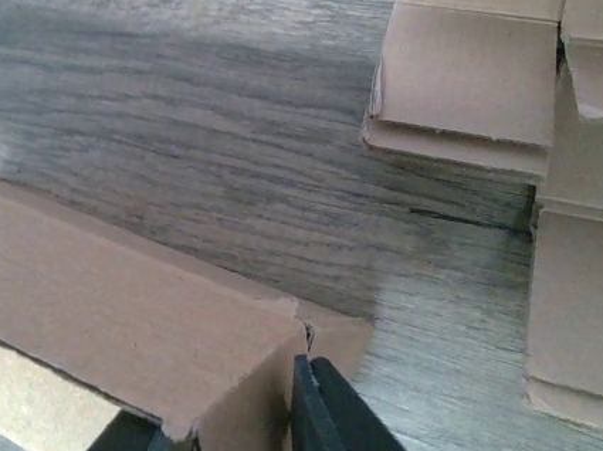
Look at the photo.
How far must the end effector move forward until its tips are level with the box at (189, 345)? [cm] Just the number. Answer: 0.5
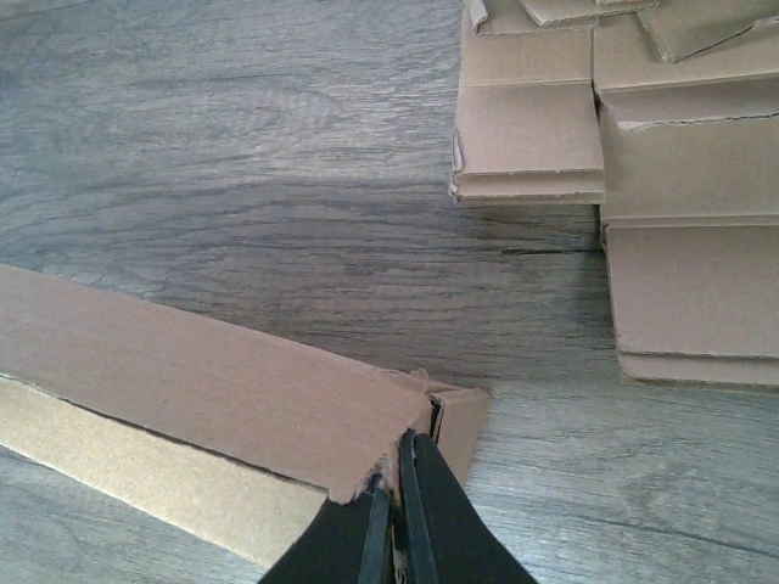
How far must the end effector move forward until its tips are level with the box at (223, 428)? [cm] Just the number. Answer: 0.9
